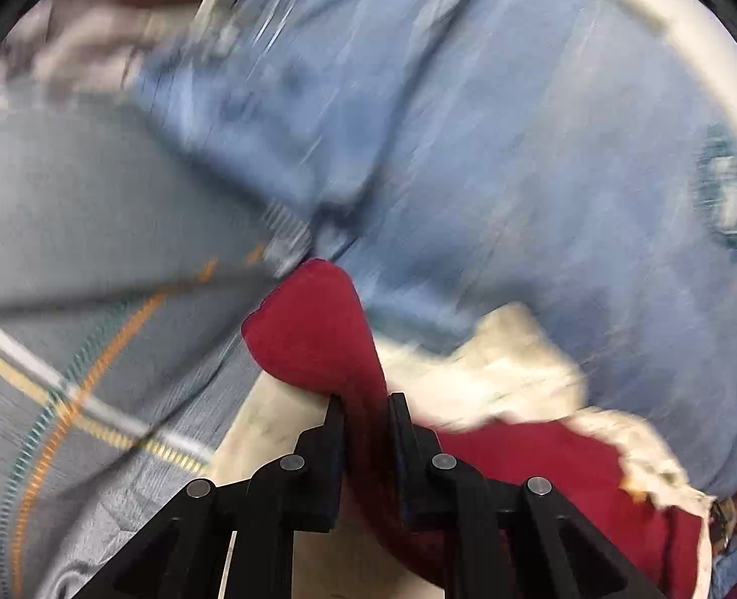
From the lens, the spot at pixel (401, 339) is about 29 cm away.
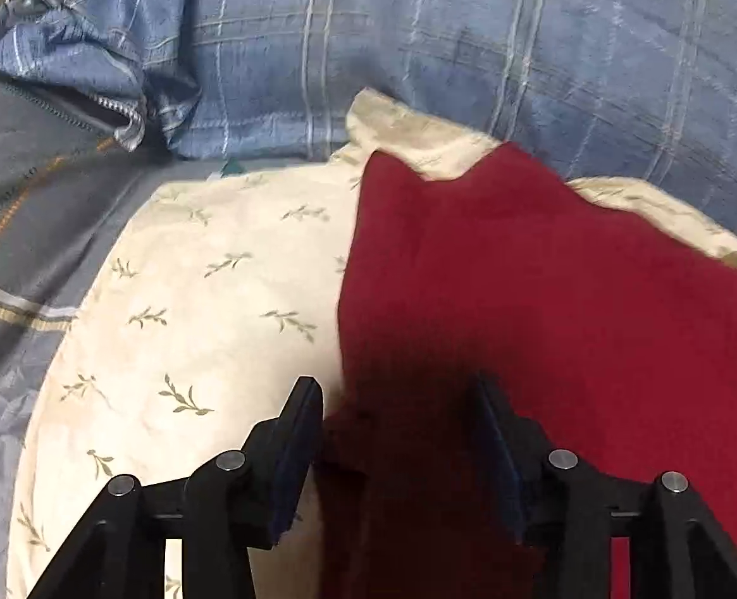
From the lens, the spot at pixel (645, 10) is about 19 cm away.
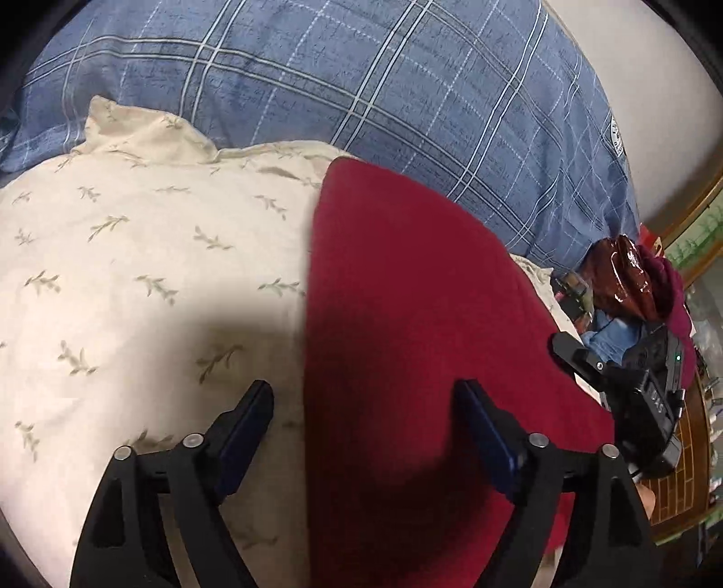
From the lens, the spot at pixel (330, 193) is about 17 cm away.
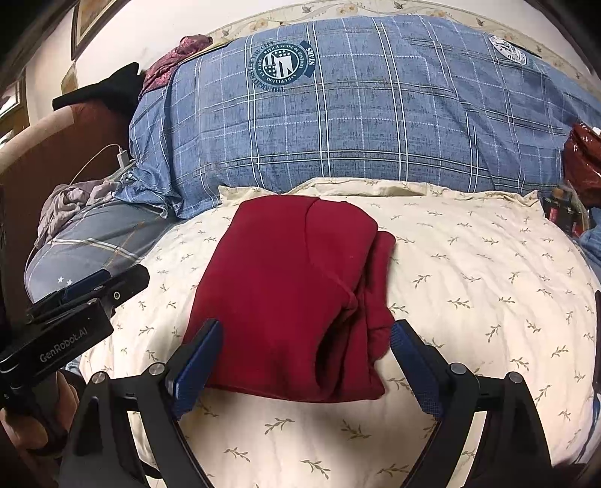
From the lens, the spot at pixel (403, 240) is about 29 cm away.
